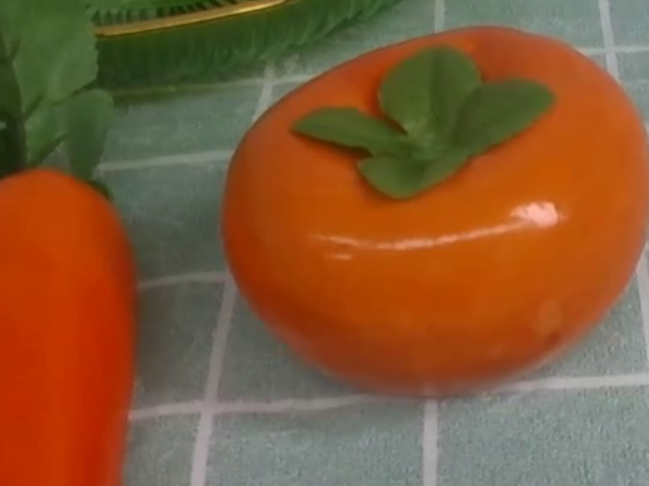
Measured point to point, point 223,167 and the carrot at 30,420 are 0.110 metres apart.
When point 280,84 and the carrot at 30,420 are compared by camera distance, the farther is point 280,84.
Ranking point 571,318 and point 235,127 by depth, the farther comes out as point 235,127.
The camera depth at point 95,310 is 0.278 metres.
Point 223,167 appears at a camera distance of 0.346 metres.
Point 184,111 is at a depth of 0.366 metres.
The photo places point 24,145 at a depth of 0.314 metres.
